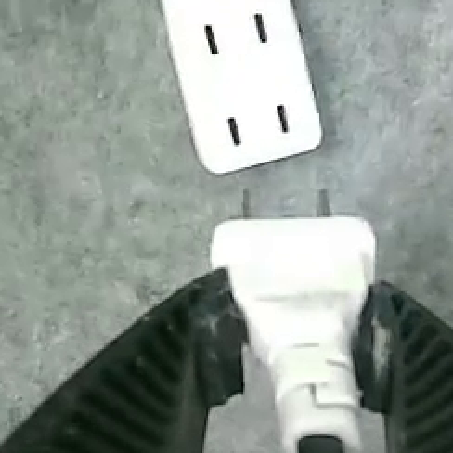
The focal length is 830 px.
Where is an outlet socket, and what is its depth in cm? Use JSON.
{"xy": [238, 62], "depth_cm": 19.5}
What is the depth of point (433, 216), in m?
0.23
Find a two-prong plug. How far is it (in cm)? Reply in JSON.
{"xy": [292, 266], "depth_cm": 12.7}
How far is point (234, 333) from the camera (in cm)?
12.0
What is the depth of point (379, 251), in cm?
22.8
